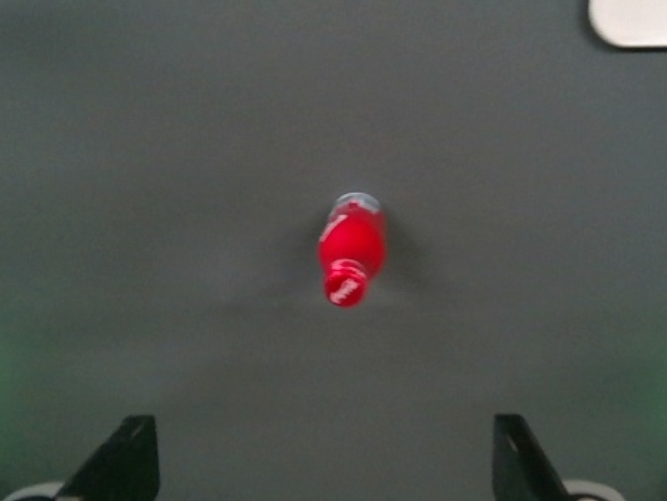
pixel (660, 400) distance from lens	58 cm
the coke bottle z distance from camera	42 cm
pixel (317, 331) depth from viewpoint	57 cm
